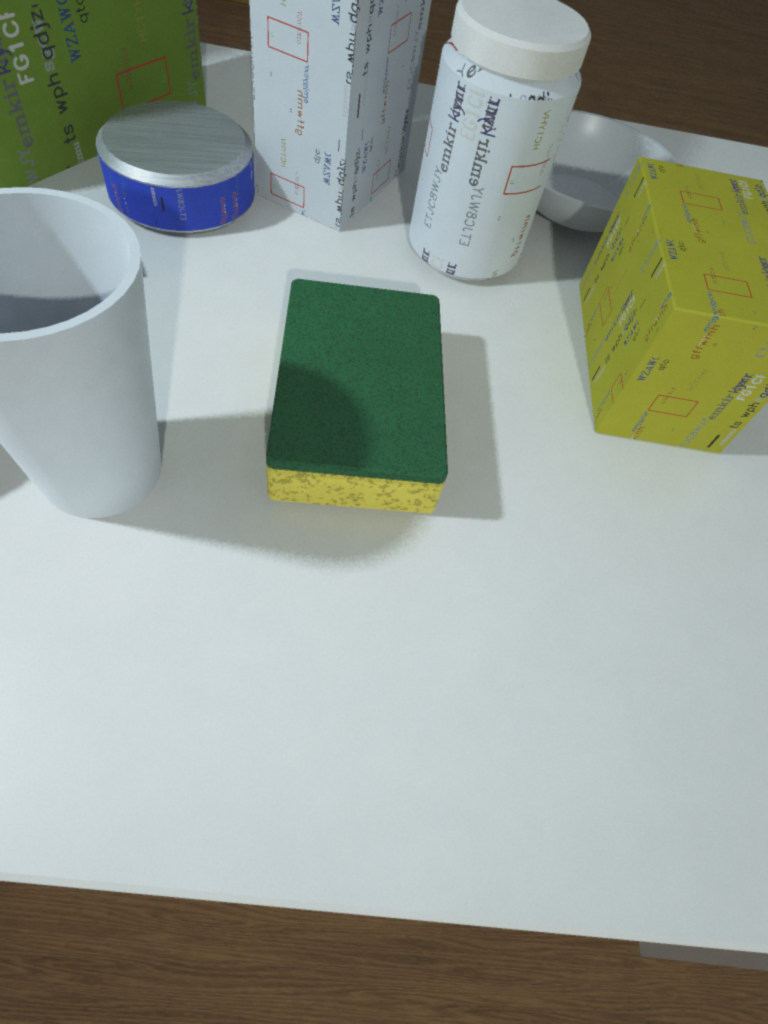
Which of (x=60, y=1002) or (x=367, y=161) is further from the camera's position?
(x=60, y=1002)

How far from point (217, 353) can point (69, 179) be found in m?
0.169

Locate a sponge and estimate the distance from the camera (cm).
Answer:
(359,400), 27.1 cm

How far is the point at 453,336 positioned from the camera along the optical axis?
34.5cm

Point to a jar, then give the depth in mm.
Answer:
[495,131], 297 mm

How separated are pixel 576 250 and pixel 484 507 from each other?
21.9cm

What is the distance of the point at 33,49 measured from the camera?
0.327 metres

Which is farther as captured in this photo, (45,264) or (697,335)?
(697,335)

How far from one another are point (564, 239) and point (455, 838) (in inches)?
14.22

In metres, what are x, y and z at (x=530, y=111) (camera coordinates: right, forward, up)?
(0.067, 0.290, 0.184)

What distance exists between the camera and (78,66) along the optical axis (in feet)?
1.151

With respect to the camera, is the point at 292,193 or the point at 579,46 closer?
the point at 579,46

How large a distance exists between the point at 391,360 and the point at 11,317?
15.0 centimetres

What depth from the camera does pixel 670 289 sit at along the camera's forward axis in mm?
261

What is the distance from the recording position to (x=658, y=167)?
12.38 inches

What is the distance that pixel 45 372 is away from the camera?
0.587 ft

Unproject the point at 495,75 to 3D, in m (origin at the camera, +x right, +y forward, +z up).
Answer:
(0.050, 0.283, 0.197)

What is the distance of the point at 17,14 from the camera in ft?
1.026

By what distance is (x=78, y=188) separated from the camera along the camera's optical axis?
0.371 meters
